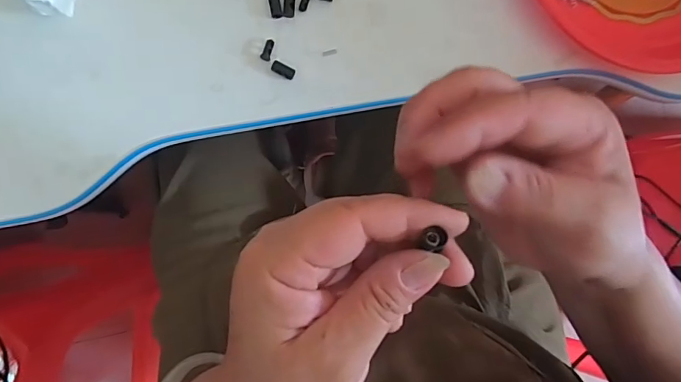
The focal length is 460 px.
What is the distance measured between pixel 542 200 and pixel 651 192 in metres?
0.556

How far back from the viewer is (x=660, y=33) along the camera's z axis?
0.396m

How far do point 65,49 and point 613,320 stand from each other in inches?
16.65

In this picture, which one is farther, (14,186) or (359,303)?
(14,186)

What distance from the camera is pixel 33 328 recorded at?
0.538 meters

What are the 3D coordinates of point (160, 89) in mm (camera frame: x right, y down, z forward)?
(-143, -81, 363)

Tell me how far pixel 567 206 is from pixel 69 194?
13.34 inches

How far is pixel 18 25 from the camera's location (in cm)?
35.0

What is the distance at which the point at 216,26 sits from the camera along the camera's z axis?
1.198 ft

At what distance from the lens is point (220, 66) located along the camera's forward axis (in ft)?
1.198

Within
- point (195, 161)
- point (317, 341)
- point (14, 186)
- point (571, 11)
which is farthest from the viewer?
point (195, 161)

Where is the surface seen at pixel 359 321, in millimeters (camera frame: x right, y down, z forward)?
(7, 47, 164)

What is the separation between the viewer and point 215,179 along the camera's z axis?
0.459 meters

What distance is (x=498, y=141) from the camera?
168 mm

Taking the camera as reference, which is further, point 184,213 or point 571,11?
point 184,213

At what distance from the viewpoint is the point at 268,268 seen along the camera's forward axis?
163 millimetres

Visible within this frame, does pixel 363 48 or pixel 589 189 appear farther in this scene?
pixel 363 48

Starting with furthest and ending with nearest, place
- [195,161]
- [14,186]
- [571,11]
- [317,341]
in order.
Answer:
[195,161], [571,11], [14,186], [317,341]

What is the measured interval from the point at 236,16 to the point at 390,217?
0.271 metres

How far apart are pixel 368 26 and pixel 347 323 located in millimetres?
285

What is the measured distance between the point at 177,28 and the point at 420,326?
301 millimetres

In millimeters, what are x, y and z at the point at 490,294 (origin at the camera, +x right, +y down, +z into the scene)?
(138, 95, 419)

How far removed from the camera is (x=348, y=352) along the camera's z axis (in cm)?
16.2
